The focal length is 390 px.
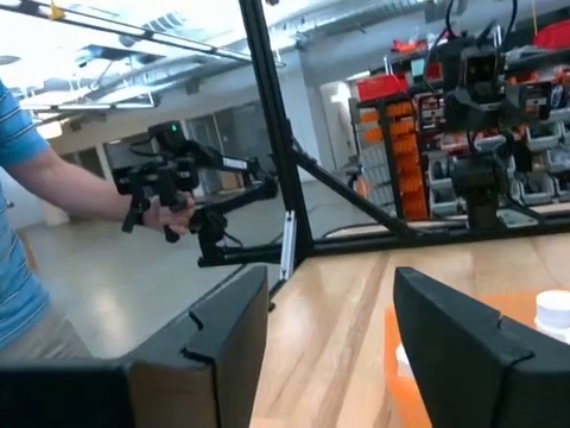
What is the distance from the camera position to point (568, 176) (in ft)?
7.064

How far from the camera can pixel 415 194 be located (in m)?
2.955

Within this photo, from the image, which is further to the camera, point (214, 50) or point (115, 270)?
point (214, 50)

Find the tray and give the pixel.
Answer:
(406, 383)

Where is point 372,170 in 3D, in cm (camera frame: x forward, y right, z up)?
(315.5, 72.0, 35.6)

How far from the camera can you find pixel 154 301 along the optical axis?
3346mm

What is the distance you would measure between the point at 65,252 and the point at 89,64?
2.541 metres

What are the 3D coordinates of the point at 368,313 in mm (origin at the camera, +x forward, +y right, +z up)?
(546, 120, -142)

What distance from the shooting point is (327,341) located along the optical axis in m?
0.498

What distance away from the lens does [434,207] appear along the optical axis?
2.532 meters

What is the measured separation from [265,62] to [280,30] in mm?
4807

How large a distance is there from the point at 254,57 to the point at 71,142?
5.559m

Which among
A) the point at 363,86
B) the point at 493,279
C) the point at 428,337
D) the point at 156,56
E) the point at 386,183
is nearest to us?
the point at 428,337

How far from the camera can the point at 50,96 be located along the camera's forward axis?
16.662ft

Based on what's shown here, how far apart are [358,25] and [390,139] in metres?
2.856

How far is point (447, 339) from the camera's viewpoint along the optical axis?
75mm

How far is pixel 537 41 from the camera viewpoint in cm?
200.0

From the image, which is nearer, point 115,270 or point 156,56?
point 115,270
